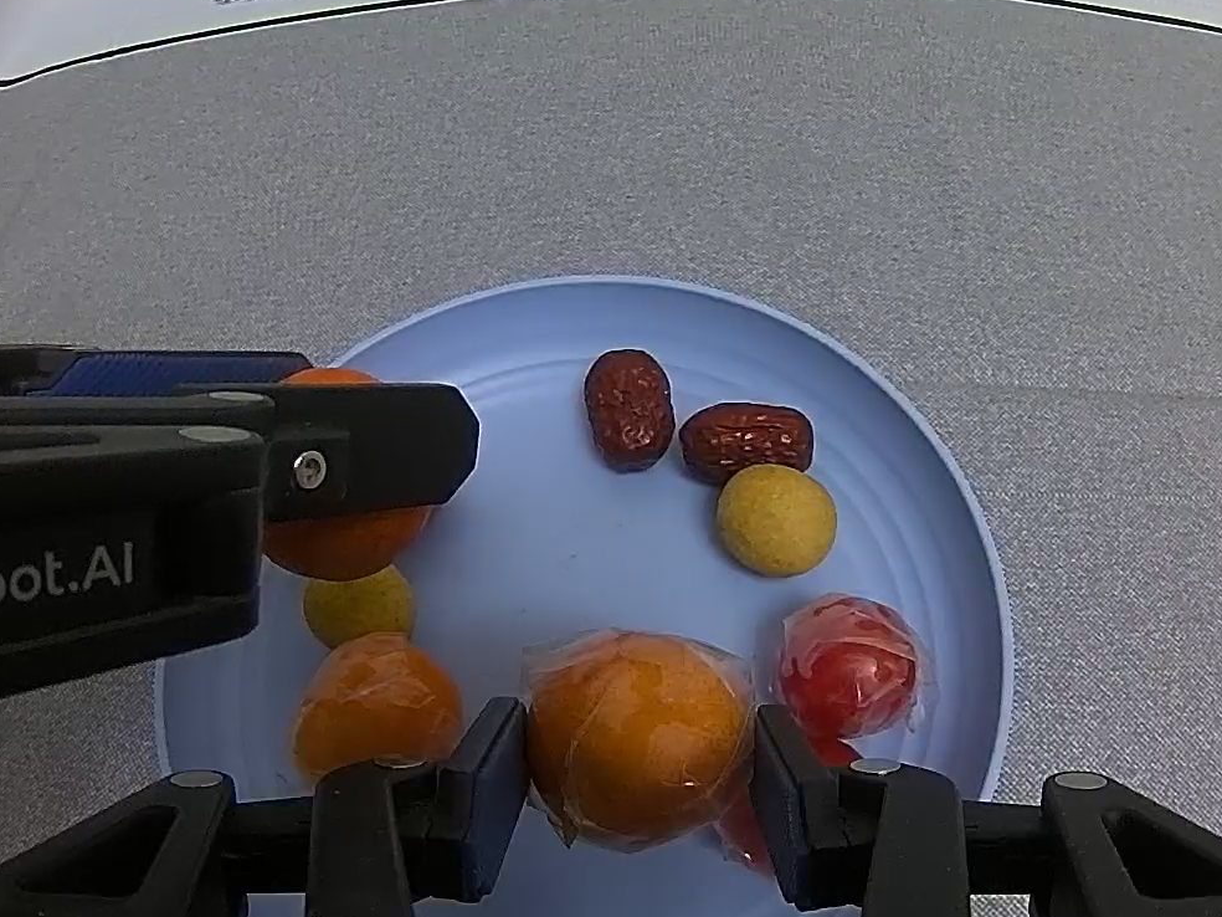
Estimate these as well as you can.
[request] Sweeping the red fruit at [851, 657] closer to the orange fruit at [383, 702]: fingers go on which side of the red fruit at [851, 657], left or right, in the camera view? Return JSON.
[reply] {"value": "right"}
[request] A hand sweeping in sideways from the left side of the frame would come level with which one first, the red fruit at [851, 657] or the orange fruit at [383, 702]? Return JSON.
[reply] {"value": "the orange fruit"}
